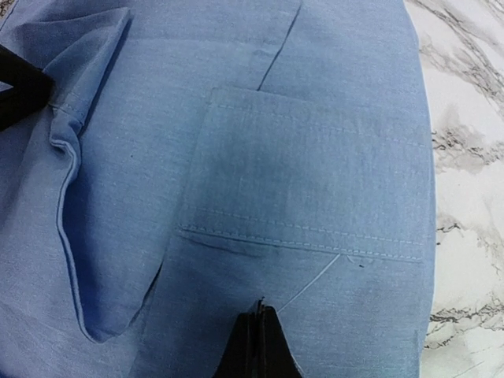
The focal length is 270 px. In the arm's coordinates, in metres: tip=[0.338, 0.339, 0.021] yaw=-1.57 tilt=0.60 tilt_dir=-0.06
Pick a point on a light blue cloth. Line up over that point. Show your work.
Light blue cloth: at (226, 153)
Going straight down, the gripper lands at: (248, 322)
Gap right in the image ≈ -0.007 m
Gap up in the image ≈ 0.066 m
Image right, in the arm's axes = (cos(yaw), sin(yaw)) = (cos(-1.57), sin(-1.57)) = (0.001, -1.000)
Image up, in the arm's axes = (-sin(yaw), cos(yaw)) = (1.000, 0.001)
Move = gap right * image right + gap up * image up = -0.007 * (0.001, -1.000) + 0.066 * (1.000, 0.001) = (0.066, 0.007) m
Goal = tip + move = (0.338, 0.339) + (0.066, 0.007) = (0.404, 0.346) m
Length of the move = sqrt(0.066^2 + 0.007^2) = 0.066 m
Already lined up (within 0.02 m)? 0.066 >= 0.02, so no
